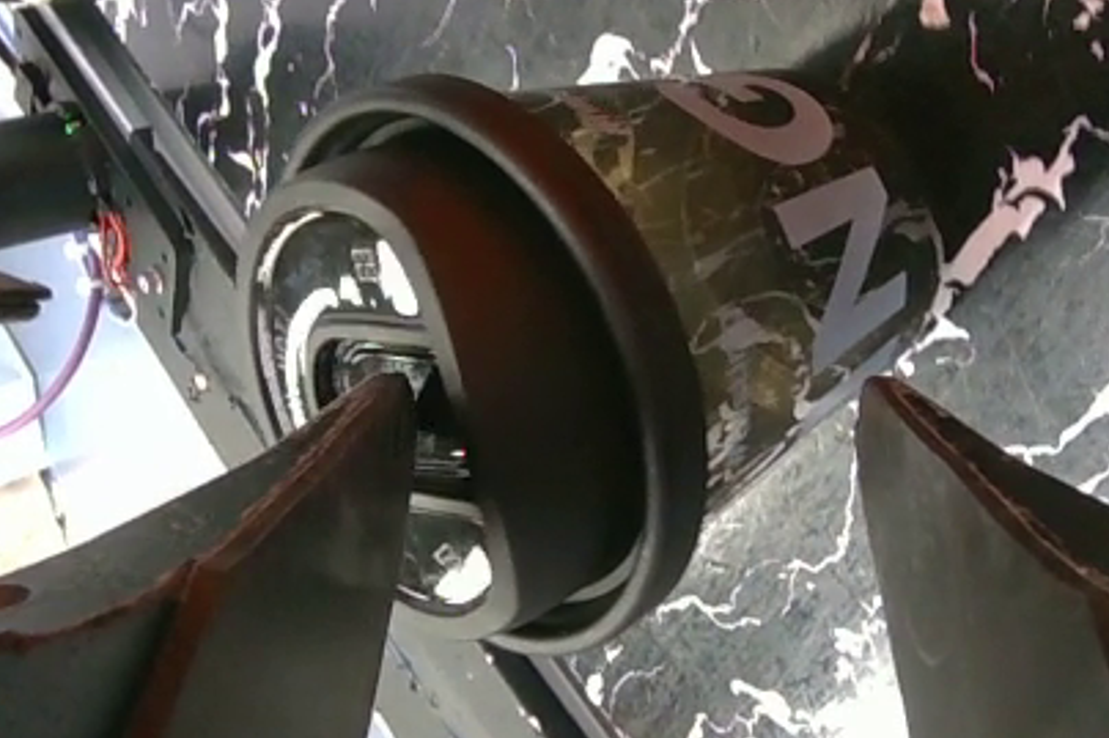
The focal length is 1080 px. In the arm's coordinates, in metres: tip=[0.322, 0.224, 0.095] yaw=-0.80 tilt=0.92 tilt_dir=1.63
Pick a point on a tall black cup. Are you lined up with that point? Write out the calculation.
Tall black cup: at (627, 286)
Where the gripper would land if lowered vertically: (634, 395)
Error right in the picture ≈ 0.007 m
Error up in the picture ≈ 0.021 m
Picture right, in the arm's axes = (cos(yaw), sin(yaw)) = (cos(-0.80), sin(-0.80)) = (0.697, -0.717)
Picture up, in the arm's axes = (-sin(yaw), cos(yaw)) = (0.717, 0.697)
Move = error right × picture right + error up × picture up = 0.007 × (0.697, -0.717) + 0.021 × (0.717, 0.697) = (0.020, 0.010) m
Goal = tip + move = (0.322, 0.224) + (0.020, 0.010) = (0.342, 0.234) m
Distance to move = √(0.020² + 0.010²) = 0.022 m
Lined up (within 0.02 m)? 0.022 ≥ 0.02, so no
